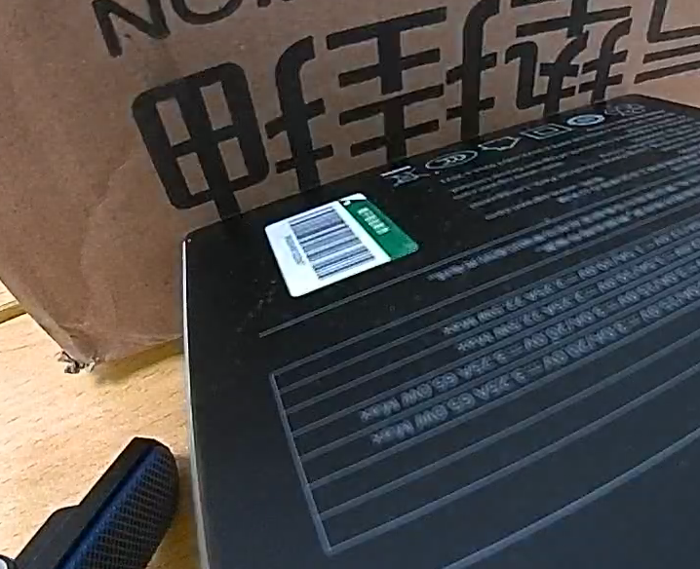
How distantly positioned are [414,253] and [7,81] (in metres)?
0.062

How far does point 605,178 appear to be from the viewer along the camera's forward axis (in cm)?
8.2

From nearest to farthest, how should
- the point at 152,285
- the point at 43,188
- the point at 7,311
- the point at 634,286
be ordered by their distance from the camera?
1. the point at 634,286
2. the point at 43,188
3. the point at 152,285
4. the point at 7,311

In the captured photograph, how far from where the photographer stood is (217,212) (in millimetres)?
104

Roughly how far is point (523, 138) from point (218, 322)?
0.062 meters

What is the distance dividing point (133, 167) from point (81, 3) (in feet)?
0.098

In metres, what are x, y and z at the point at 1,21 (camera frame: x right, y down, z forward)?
(-0.046, -0.033, 0.063)

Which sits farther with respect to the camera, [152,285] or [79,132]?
[152,285]

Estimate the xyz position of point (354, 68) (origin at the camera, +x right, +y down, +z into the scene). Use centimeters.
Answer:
(0.0, -3.3, 8.9)

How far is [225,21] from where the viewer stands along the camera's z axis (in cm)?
7.5

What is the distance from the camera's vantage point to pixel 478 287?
0.228 ft

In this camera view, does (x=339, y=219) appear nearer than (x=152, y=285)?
Yes

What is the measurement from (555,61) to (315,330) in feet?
0.214

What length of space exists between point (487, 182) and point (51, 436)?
4.38 inches

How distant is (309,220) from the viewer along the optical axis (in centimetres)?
9.6

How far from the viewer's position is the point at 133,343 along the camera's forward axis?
0.418 feet

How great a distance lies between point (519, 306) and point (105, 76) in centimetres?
6.3

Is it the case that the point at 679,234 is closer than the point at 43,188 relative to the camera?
Yes

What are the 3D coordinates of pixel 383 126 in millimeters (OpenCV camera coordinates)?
(5, -27, 100)

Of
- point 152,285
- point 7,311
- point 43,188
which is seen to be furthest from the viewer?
point 7,311

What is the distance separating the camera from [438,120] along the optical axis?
103mm

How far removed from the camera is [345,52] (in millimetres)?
86

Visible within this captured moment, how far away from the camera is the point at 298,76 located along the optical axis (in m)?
0.087
